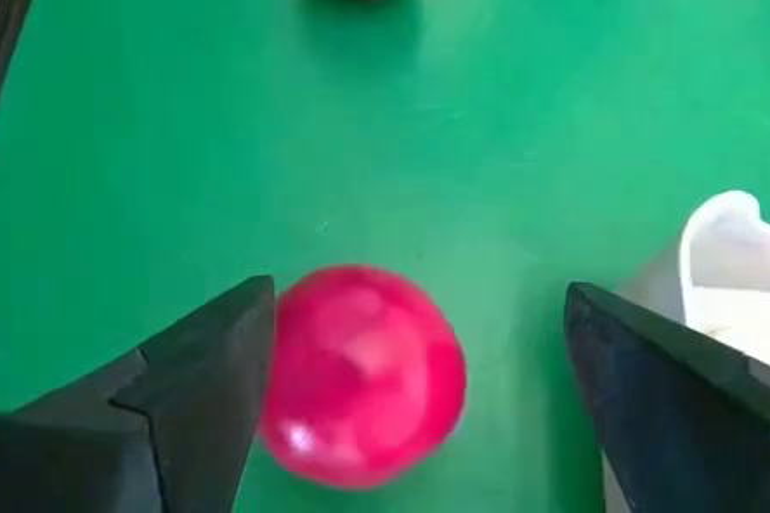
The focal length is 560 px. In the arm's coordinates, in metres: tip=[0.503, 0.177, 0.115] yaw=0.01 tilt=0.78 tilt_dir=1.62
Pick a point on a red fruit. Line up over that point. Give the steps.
Red fruit: pixel (363, 378)
Going straight down, the gripper lands at: (418, 348)
Gap right in the picture ~ -0.015 m
Gap up in the picture ~ -0.008 m
Picture right, in the arm's axes = (cos(yaw), sin(yaw)) = (cos(0.01), sin(0.01)) = (1.000, 0.010)
Picture up, in the arm's axes = (-sin(yaw), cos(yaw)) = (-0.010, 1.000)
Move = gap right * picture right + gap up * picture up = -0.015 * (1.000, 0.010) + (-0.008) * (-0.010, 1.000) = (-0.015, -0.008) m
Target = tip + move = (0.503, 0.177) + (-0.015, -0.008) = (0.488, 0.169) m
Distance to move = sqrt((-0.015)**2 + (-0.008)**2) = 0.017 m
Lined up already (within 0.02 m)? 0.017 < 0.02, so yes
